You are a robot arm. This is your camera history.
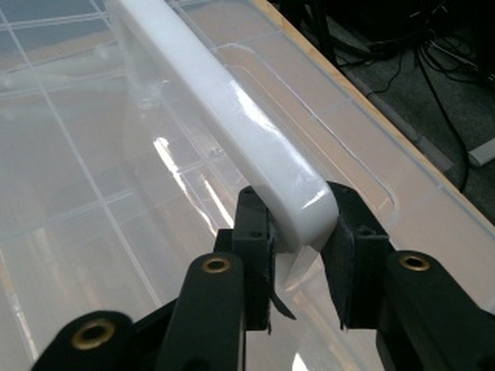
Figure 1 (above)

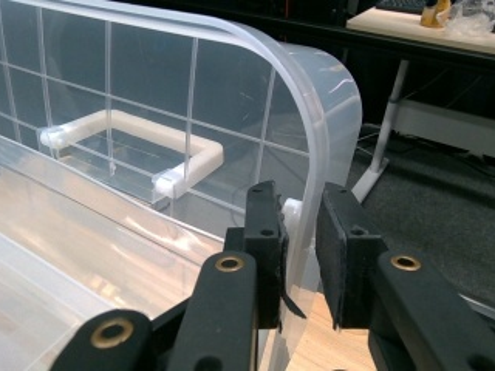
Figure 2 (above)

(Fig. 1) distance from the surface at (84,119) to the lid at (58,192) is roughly eight centimetres
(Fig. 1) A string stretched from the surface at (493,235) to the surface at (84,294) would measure thirty-eight centimetres.
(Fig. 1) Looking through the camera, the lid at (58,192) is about thirty centimetres away.
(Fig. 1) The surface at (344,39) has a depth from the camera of one hundred fifty-eight centimetres.
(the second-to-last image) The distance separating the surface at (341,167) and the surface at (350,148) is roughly three centimetres.
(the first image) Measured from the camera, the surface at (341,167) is thirty-five centimetres away.
